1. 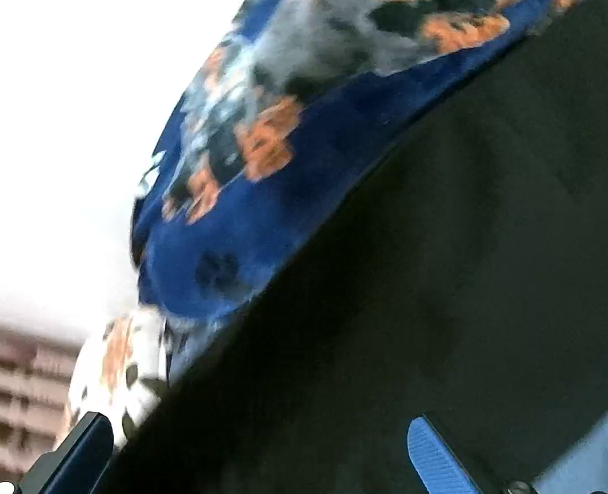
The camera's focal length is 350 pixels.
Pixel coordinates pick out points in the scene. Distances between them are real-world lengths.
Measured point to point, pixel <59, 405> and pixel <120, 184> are 73.5 centimeters apart.
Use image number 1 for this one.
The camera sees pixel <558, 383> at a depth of 13.0 centimeters.
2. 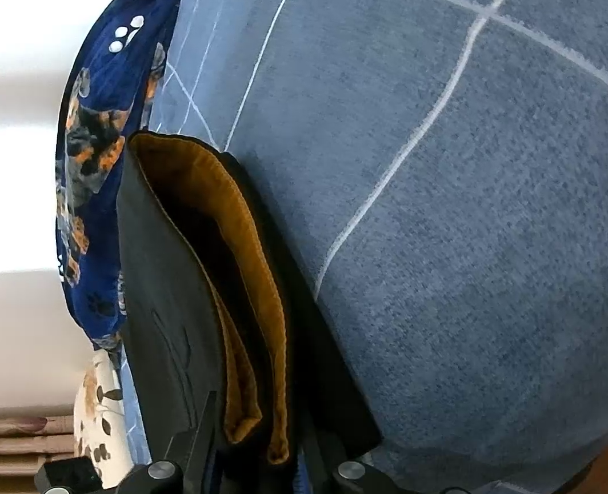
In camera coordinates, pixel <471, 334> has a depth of 7.8 centimeters.
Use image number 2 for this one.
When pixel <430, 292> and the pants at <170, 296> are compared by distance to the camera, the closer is pixel <430, 292>.
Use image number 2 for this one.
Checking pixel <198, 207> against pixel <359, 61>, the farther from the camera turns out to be pixel <198, 207>.
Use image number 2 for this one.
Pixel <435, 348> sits 8.6 centimeters from the camera.
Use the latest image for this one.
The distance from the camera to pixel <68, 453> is 91.5 centimeters.
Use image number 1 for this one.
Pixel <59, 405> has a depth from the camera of 75.4 centimeters.
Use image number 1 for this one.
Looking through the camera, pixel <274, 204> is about 28.4 centimeters away.
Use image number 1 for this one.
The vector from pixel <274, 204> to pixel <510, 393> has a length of 21.7 centimeters.
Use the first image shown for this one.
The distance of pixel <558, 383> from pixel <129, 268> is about 71.0 centimeters.
